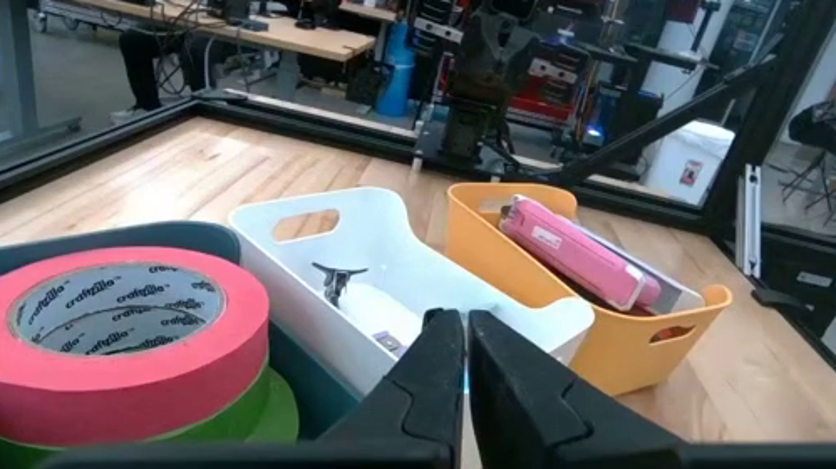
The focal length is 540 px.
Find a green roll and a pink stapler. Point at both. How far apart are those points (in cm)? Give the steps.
Green roll: pixel (5, 458), depth ≈ 19.0 cm
Pink stapler: pixel (545, 233), depth ≈ 43.9 cm
Offset in the image plane ≈ 26.3 cm
Depth offset = 43.9 - 19.0 = 24.9 cm
Distance = sqrt(offset in the image plane^2 + depth offset^2) = sqrt(26.3^2 + 24.9^2) = 36.2 cm
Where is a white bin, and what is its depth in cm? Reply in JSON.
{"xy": [687, 154], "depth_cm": 343.9}
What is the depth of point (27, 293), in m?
0.23
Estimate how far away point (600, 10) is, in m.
4.20
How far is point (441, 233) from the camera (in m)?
0.56
